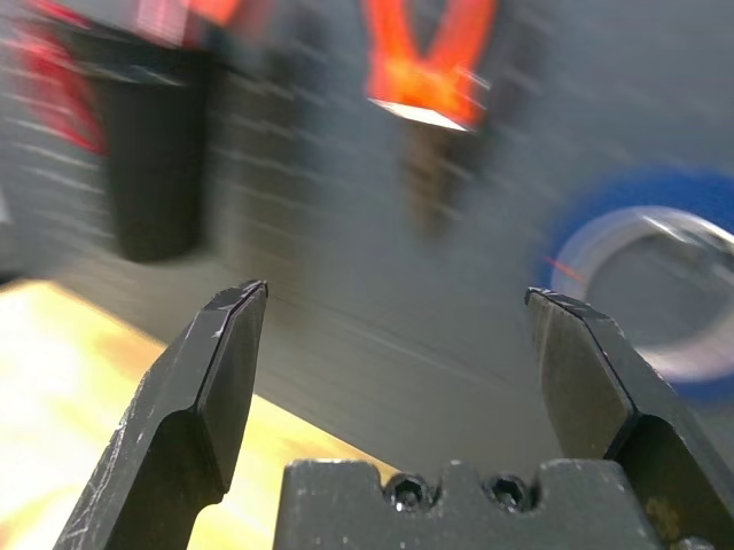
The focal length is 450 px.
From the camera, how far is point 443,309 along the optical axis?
28.7 centimetres

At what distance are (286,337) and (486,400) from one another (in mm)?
174

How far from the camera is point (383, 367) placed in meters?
0.336

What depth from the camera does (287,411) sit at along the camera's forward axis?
429 millimetres

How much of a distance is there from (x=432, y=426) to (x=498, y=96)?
0.751ft

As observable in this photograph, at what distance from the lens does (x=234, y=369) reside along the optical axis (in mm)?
100

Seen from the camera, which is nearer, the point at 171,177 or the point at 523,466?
the point at 171,177

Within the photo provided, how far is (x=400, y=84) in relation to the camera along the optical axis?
0.205 meters

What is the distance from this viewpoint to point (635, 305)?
21.5 centimetres

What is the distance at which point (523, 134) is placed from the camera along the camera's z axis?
0.725ft

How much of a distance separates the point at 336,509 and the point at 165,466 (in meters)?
0.036

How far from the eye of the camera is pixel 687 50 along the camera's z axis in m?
0.176

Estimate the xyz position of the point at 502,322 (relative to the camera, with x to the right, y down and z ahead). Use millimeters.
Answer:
(85, 30, 267)

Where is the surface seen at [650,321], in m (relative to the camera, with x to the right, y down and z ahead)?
(0.139, 0.024, 0.214)

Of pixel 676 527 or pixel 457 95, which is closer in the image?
pixel 676 527

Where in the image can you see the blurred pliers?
(430, 59)

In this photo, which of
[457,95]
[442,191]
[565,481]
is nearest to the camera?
[565,481]
